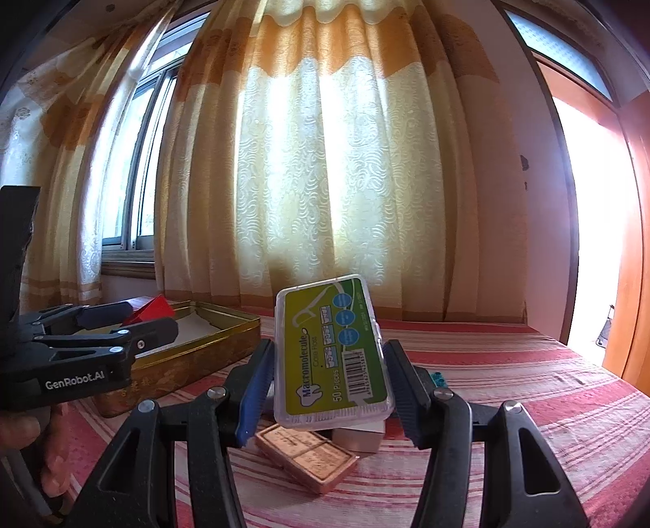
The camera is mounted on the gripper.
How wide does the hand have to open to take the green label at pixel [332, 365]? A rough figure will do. 4 cm
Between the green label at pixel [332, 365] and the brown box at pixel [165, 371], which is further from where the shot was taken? the brown box
